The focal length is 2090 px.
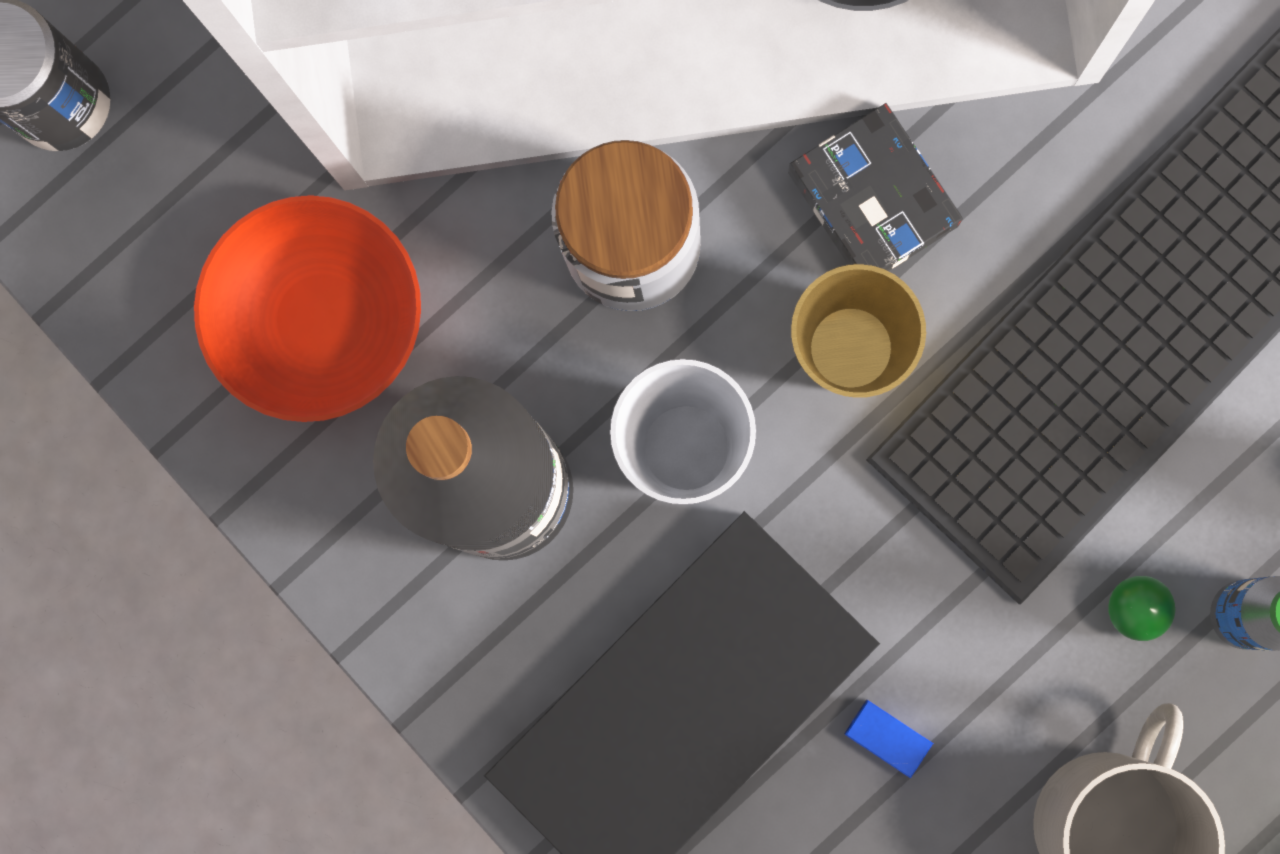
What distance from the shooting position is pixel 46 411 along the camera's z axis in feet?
7.330

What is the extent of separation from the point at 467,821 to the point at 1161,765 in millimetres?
1115

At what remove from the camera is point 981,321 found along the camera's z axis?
131.5cm

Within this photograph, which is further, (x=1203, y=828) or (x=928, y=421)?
(x=928, y=421)

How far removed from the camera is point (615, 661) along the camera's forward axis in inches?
49.92

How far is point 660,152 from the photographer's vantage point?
121.3cm

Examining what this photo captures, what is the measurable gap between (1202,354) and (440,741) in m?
0.530

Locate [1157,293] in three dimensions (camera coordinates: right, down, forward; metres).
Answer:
(0.322, -0.083, 1.299)

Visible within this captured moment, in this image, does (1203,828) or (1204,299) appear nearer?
(1203,828)

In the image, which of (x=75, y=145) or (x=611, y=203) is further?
(x=75, y=145)

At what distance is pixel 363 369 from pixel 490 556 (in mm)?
161

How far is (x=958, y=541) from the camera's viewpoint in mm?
1289

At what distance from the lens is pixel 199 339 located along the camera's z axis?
4.215ft

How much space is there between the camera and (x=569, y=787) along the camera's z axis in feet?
4.139

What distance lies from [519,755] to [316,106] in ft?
1.328

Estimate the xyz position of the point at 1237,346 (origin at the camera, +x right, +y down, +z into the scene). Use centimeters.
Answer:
(36.9, -5.0, 129.0)

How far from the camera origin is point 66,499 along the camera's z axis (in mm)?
2224
